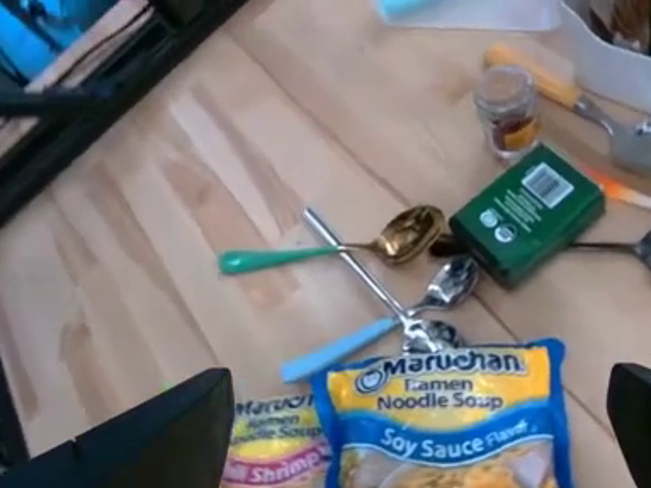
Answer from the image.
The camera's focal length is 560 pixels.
how wide is the green box @ (537, 206), more than 0.2 m?
No.
What's the camera depth reading for the small spice jar @ (507, 85)? Reply in plain English.
It's 0.358 m away.
